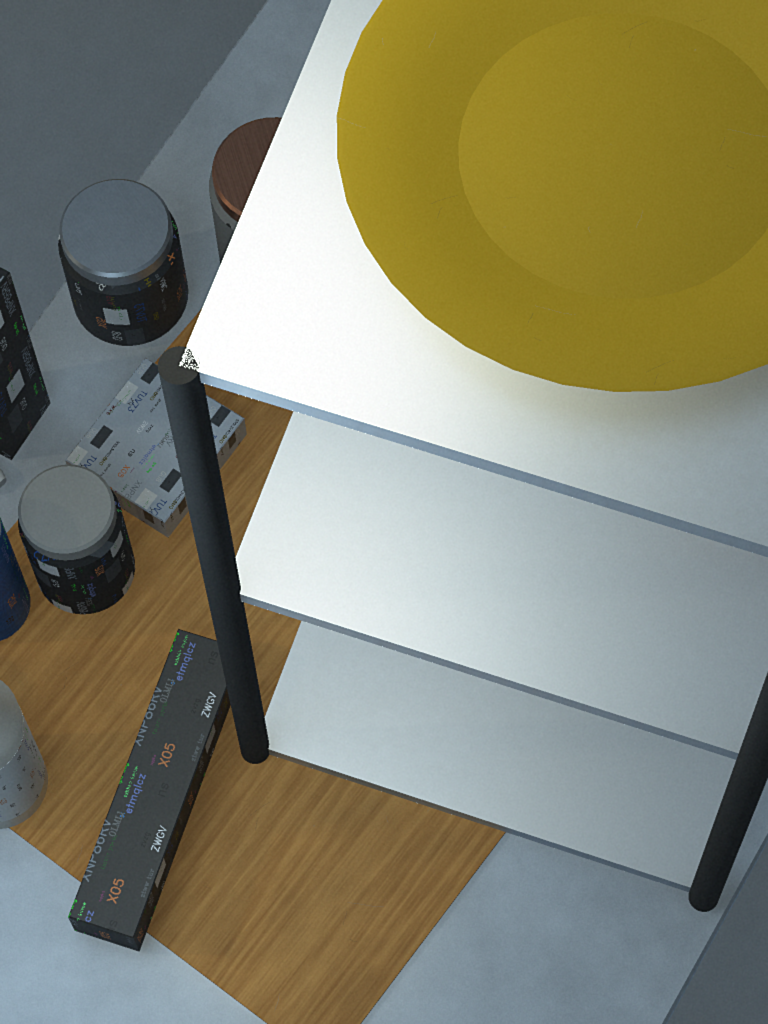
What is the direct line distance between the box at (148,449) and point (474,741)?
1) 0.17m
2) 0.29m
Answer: 2
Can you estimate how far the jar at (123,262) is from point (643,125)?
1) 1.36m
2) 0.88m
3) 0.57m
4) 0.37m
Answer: 3
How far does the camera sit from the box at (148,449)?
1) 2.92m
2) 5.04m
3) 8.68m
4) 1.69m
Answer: 4
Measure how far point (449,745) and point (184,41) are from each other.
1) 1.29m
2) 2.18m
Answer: 1
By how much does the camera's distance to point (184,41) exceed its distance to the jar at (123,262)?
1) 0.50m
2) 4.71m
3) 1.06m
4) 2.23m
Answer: 3
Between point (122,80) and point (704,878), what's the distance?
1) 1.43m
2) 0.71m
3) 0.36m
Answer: 1
